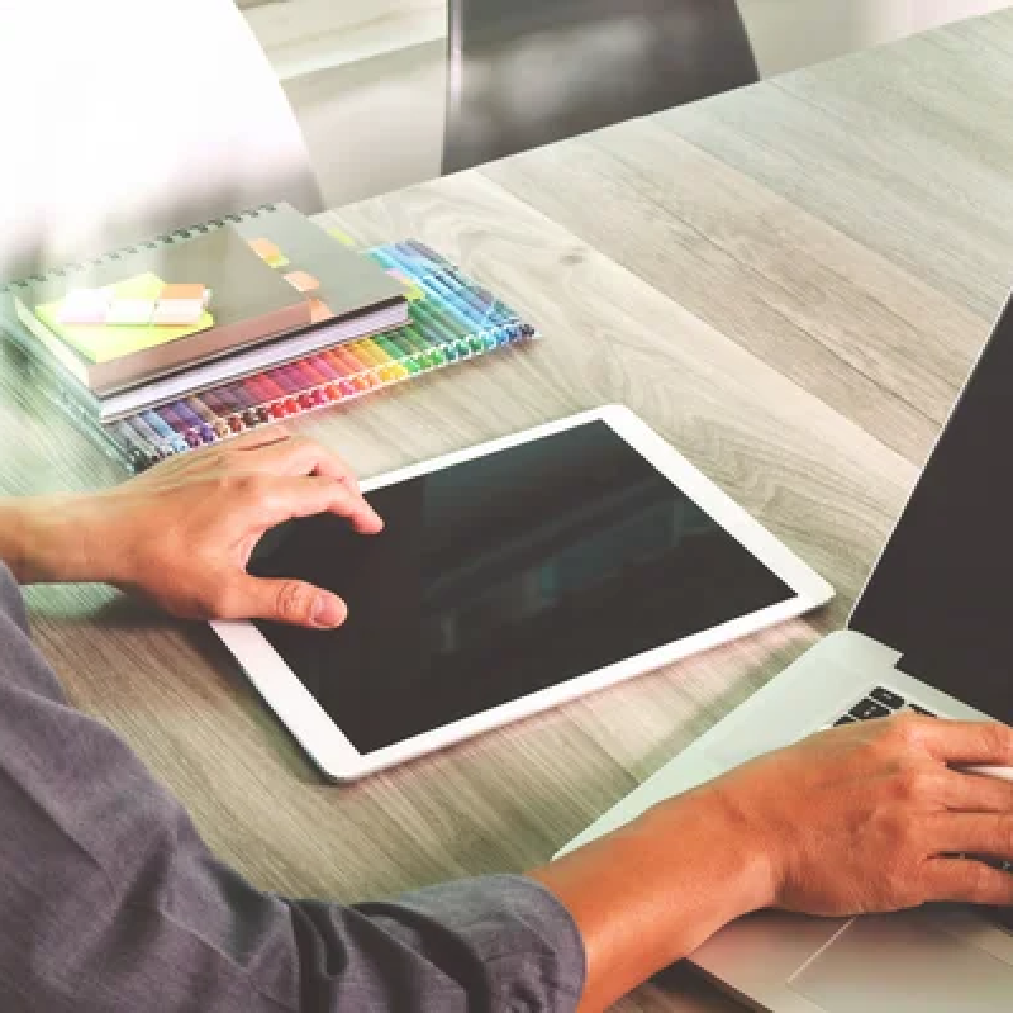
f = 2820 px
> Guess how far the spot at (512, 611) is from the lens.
1.40 m
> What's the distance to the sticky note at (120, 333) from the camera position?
1.53 m
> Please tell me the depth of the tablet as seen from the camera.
1.41 m
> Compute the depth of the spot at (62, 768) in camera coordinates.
1.09 m
